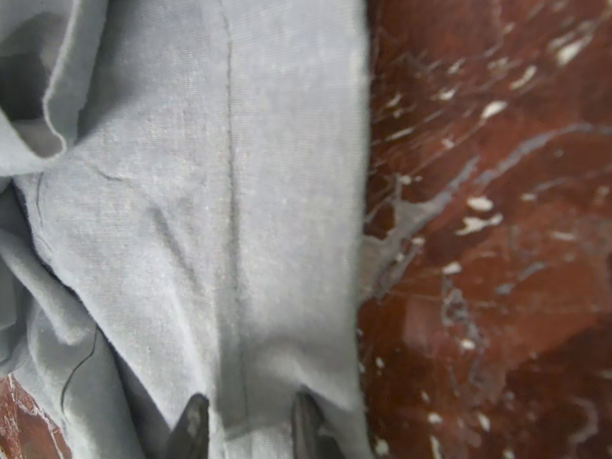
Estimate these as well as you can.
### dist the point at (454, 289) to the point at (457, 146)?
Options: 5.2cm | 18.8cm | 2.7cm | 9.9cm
2.7cm

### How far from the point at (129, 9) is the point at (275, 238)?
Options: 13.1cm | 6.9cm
6.9cm

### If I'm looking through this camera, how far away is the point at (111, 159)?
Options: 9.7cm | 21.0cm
9.7cm

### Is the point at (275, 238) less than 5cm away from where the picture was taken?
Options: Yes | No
No

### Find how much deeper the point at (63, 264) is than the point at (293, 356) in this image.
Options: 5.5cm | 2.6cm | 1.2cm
2.6cm

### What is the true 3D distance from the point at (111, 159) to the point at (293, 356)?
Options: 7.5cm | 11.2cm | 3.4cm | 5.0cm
7.5cm

